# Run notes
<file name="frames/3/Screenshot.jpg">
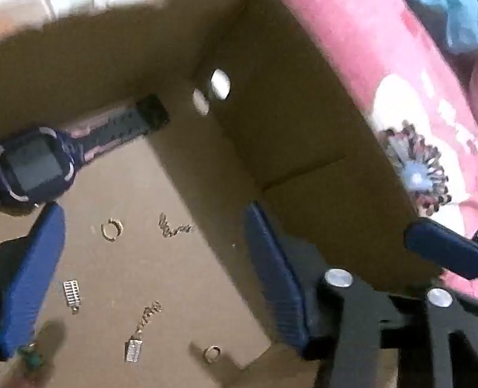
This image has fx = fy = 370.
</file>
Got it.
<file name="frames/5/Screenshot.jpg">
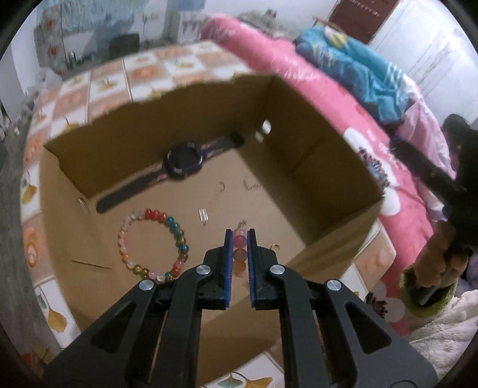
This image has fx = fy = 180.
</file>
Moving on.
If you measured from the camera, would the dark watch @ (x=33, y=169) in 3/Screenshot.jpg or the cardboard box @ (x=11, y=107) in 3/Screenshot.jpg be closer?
The cardboard box is closer to the camera.

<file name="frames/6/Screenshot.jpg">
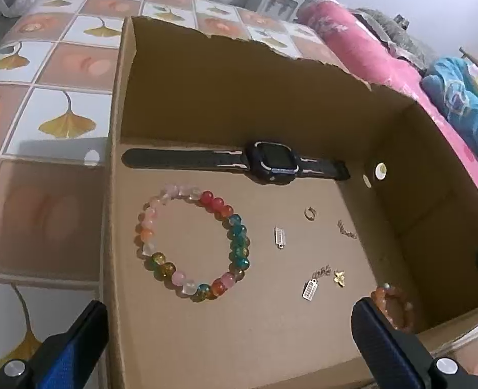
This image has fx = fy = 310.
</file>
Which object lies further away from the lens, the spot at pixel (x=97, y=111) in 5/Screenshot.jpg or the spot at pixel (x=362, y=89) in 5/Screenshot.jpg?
The spot at pixel (x=362, y=89) in 5/Screenshot.jpg is farther.

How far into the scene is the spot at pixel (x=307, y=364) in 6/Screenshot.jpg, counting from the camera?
Around 19.6 cm.

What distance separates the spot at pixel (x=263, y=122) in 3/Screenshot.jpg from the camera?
Looks like 24.1 cm.

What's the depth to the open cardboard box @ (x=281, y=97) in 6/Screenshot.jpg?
Its depth is about 26.3 cm.

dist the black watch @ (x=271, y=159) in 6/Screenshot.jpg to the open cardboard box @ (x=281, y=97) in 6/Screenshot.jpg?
I'd say 5.7 cm.

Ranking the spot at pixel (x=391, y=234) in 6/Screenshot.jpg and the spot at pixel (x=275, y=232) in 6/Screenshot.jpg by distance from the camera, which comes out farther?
The spot at pixel (x=391, y=234) in 6/Screenshot.jpg is the farther one.

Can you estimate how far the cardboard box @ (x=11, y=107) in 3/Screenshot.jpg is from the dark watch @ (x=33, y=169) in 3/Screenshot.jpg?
4.3 cm or so.

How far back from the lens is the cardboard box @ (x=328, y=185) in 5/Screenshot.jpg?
It's about 23.4 cm away.

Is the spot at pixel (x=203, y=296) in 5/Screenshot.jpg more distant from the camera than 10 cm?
No.

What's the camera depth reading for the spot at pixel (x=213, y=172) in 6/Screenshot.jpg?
I'd say 26.8 cm.

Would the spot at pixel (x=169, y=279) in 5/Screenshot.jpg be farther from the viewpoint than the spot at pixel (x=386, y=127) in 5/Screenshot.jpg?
No.

